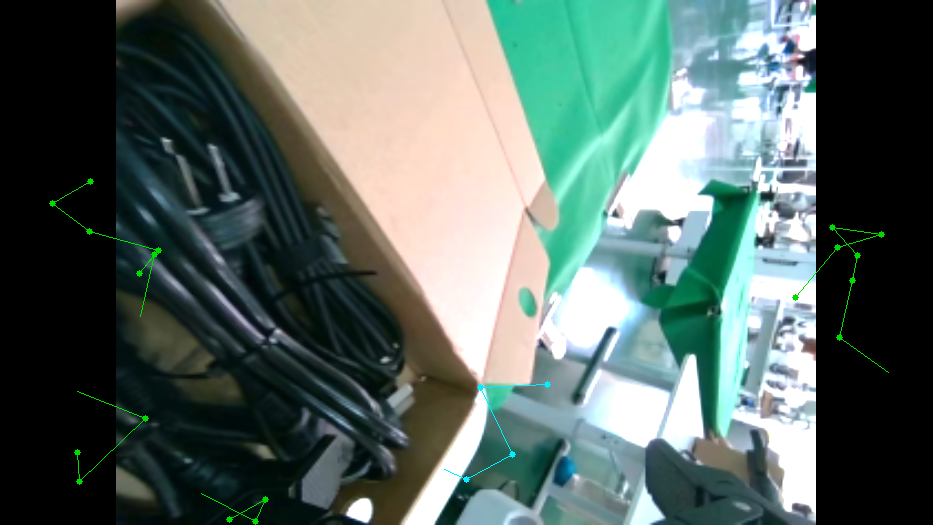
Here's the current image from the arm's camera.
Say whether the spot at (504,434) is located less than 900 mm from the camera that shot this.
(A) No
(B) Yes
(A)
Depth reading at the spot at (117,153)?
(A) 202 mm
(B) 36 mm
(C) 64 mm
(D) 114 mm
(D)
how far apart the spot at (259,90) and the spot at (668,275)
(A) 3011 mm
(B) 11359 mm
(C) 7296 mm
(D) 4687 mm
(A)
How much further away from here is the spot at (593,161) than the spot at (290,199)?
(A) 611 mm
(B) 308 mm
(B)
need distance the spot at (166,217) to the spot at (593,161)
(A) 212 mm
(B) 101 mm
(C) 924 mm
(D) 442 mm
(D)
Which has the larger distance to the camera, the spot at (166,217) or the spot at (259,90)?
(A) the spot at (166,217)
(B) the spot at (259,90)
(B)
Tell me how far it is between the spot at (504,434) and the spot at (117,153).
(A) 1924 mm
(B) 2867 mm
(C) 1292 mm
(A)
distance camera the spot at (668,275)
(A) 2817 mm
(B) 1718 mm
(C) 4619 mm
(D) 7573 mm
(A)
